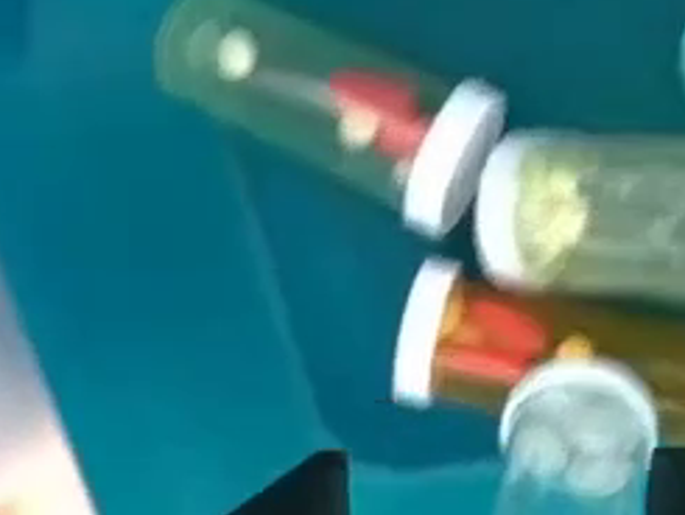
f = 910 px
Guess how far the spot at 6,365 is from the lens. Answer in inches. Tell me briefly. Approximately 6.6 in.
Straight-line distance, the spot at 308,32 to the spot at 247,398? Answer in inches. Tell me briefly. I'd say 2.8 in.
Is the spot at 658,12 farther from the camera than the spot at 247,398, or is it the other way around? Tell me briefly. The spot at 247,398.
